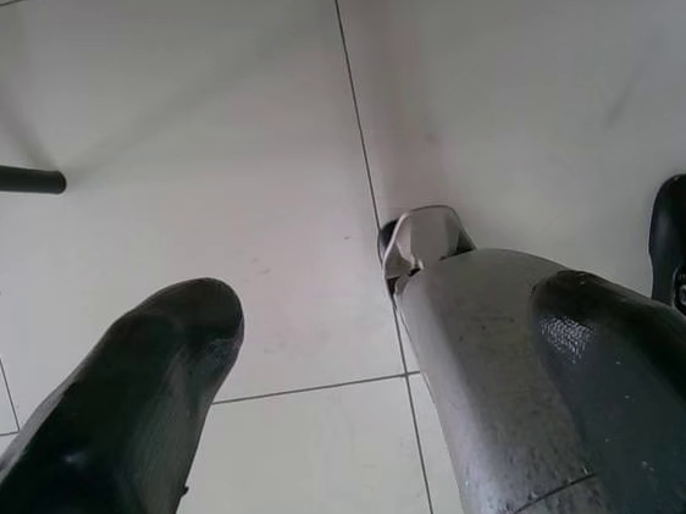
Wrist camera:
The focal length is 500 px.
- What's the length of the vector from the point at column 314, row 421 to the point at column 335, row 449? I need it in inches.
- 1.9 in
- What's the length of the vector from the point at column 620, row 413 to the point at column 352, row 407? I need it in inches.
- 24.8 in
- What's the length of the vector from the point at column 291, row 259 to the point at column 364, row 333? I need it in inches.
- 5.1 in
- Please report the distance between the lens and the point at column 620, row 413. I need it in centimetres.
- 7.1 cm
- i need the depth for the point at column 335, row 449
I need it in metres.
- 0.675 m
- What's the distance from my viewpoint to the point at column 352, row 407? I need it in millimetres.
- 674 mm
